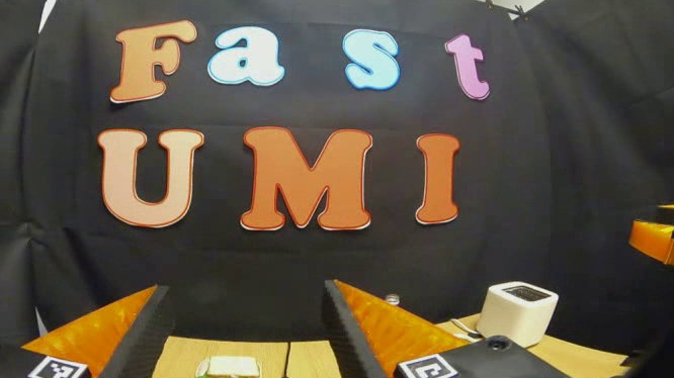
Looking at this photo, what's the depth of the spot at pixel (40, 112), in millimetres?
651 millimetres
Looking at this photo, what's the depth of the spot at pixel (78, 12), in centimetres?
68.2 centimetres
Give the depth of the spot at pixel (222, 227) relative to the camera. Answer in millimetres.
812 millimetres
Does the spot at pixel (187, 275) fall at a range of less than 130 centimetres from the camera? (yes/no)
Yes
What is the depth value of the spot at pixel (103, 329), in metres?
0.086 metres
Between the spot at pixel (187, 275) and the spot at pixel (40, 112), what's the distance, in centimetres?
73.9 centimetres
